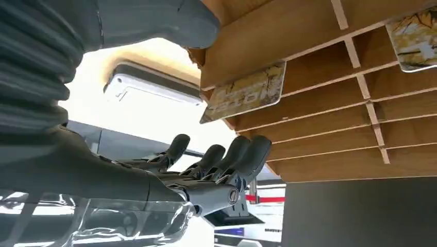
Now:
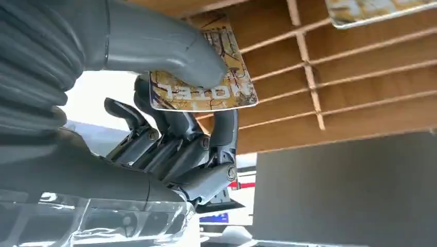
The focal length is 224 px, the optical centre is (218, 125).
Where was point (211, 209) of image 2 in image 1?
[228, 222]
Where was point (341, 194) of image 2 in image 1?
[386, 233]
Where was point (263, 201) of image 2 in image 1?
[293, 229]
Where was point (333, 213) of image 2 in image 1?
out of view
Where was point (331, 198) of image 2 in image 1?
[374, 236]
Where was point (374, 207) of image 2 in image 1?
out of view
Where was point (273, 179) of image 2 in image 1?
[305, 207]
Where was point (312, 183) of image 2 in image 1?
[351, 217]
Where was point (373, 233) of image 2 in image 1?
out of view
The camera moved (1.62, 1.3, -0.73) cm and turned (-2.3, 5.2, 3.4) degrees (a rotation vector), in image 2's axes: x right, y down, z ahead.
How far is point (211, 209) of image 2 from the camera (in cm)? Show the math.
Match in image 1: (228, 222)
Lens distortion: small
With the camera's turn undone = (228, 222) rotated by (2.3, -5.2, -3.4) degrees = (213, 211)
Parallax in x = 213 - 211 = 2 px, too small to triangulate
Depth ~ 143.3 cm
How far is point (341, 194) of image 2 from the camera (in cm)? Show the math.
Match in image 1: (386, 233)
Lens distortion: small
With the camera's turn undone = (386, 233) rotated by (2.3, -5.2, -3.4) degrees = (359, 207)
Parallax in x = 359 - 341 = 18 px
Pixels from centre = 359 - 218 = 141 px
Depth = (focal length * move right - pixels from centre * move ahead) / parallax = (224 * 1.62 - 141 * (-0.73)) / 18 = (362.88 - (-102.93)) / 18 = 465.81 / 18 = 25.9 cm
